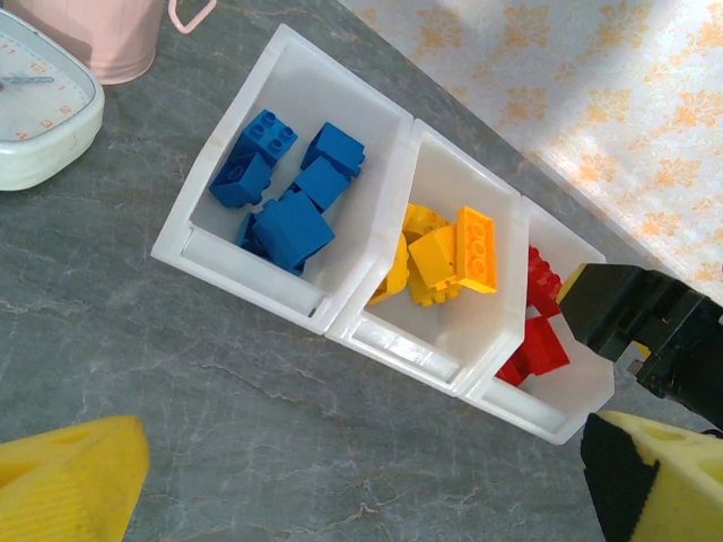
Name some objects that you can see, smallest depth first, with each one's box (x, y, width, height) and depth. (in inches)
- white kitchen scale: [0, 9, 105, 182], 9.9 in
- blue toy brick: [252, 192, 82, 80], 11.0 in
- pink metal bucket: [5, 0, 212, 85], 11.1 in
- blue toy brick: [209, 154, 62, 54], 11.7 in
- blue toy brick: [235, 212, 33, 47], 11.8 in
- blue toy brick: [233, 110, 65, 57], 12.5 in
- yellow toy brick: [456, 207, 41, 87], 13.0 in
- blue toy brick: [289, 156, 60, 56], 13.3 in
- yellow toy brick: [409, 225, 47, 66], 13.4 in
- yellow toy brick: [368, 235, 41, 70], 13.4 in
- white plastic bin: [151, 25, 261, 309], 13.4 in
- blue toy brick: [302, 122, 63, 59], 14.2 in
- white plastic bin: [326, 120, 202, 275], 14.3 in
- yellow toy brick: [408, 260, 54, 47], 14.9 in
- red toy brick: [496, 347, 35, 39], 15.1 in
- red toy brick: [521, 316, 49, 60], 15.2 in
- white plastic bin: [462, 198, 153, 246], 15.5 in
- yellow toy brick: [402, 203, 49, 42], 15.6 in

